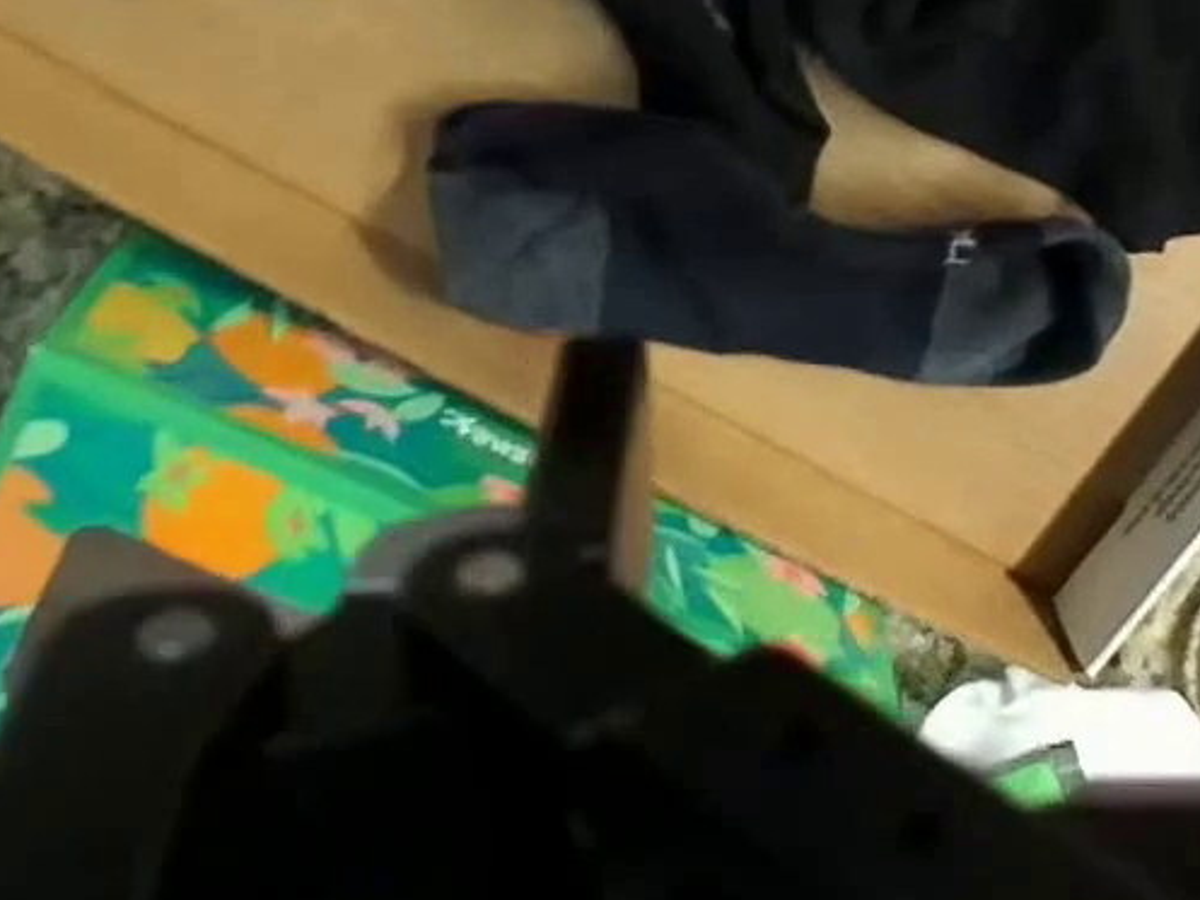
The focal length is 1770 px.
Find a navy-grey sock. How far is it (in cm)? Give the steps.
Position in the image: (776, 240)
Opposite edges: (431, 202), (1127, 292)
Size in pixels = sqrt((1127 - 431)^2 + (292 - 202)^2) = 702 px
True size: about 18.7 cm
Distance = focal length * true size / size in pixels = 1770 * 18.7 / 702 = 47.1 cm
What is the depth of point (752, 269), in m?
0.47
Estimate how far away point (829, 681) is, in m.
0.10
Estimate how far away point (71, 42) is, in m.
0.45
